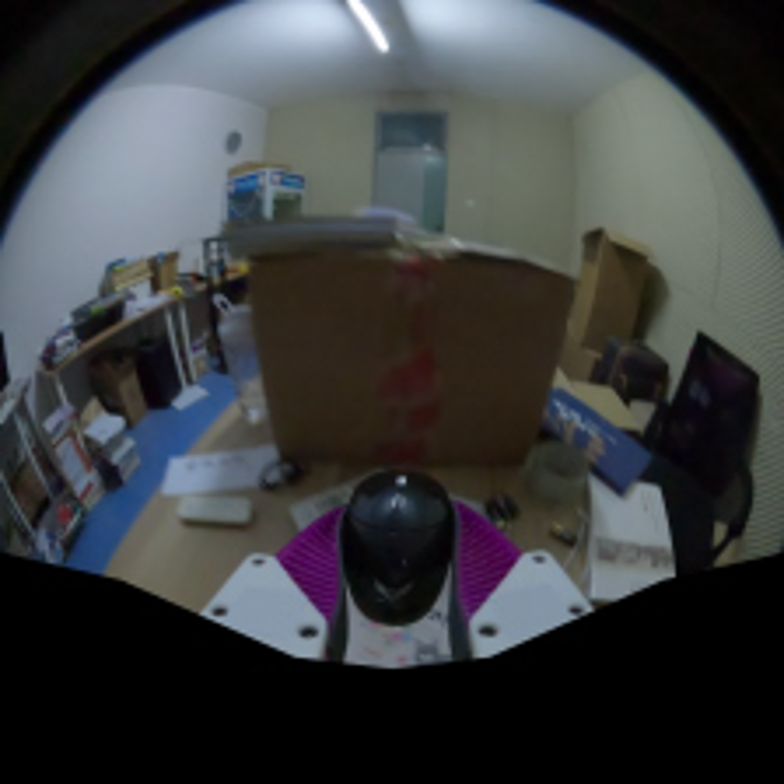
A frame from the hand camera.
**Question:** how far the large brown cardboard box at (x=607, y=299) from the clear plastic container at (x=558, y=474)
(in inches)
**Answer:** 67.7

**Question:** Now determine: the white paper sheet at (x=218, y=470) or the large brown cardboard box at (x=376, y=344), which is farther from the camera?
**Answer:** white paper sheet

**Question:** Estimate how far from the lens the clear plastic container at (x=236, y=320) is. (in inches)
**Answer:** 18.3

